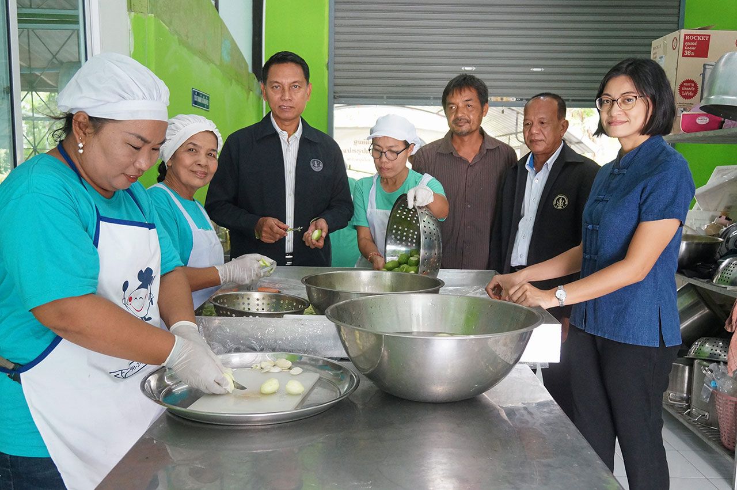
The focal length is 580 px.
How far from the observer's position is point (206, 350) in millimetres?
1175

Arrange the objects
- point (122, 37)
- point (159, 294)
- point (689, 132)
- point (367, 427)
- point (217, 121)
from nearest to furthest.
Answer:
point (367, 427)
point (159, 294)
point (122, 37)
point (689, 132)
point (217, 121)

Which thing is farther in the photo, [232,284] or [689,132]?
[689,132]

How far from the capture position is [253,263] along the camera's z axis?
203 cm

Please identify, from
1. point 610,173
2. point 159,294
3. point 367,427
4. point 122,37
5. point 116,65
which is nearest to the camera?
point 367,427

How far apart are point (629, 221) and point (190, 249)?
1536 mm

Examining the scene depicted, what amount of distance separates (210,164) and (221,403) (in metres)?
1.36

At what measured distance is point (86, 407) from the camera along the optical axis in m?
1.28

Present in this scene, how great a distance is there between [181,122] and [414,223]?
3.16 ft

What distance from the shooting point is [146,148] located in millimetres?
1262

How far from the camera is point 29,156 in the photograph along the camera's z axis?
2225 mm

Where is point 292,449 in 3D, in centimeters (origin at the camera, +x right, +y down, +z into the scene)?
(-13, 34, 95)

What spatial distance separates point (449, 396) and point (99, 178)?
86 cm

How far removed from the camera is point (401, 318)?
1383mm

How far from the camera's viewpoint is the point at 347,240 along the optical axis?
15.9ft

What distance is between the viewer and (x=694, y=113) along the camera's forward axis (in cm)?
344

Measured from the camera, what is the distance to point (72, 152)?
1.24 meters

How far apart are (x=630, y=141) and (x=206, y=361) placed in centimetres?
156

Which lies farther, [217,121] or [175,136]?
[217,121]

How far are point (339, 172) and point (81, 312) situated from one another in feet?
6.38

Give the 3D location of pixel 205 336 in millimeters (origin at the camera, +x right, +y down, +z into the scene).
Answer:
(-437, 245, 1541)

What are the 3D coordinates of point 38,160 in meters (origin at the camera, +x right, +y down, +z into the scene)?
(-0.67, -0.17, 1.18)

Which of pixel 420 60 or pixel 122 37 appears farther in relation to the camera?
pixel 420 60
